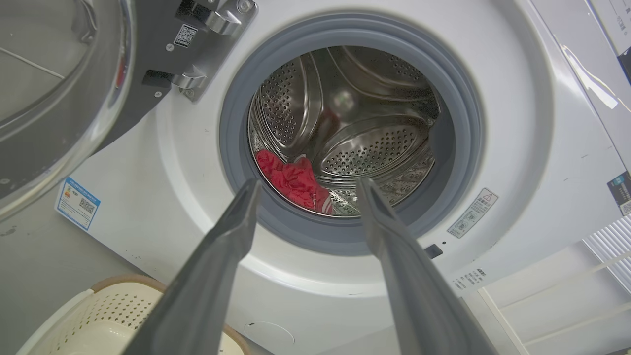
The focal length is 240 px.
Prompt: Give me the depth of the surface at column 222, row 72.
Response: I'd say 300 millimeters.

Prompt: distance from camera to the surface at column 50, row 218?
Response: The camera is 451 millimeters from the surface at column 50, row 218.

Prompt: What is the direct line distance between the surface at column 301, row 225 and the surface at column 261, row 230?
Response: Around 70 millimeters.

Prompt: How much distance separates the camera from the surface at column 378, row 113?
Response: It's about 673 millimeters away.

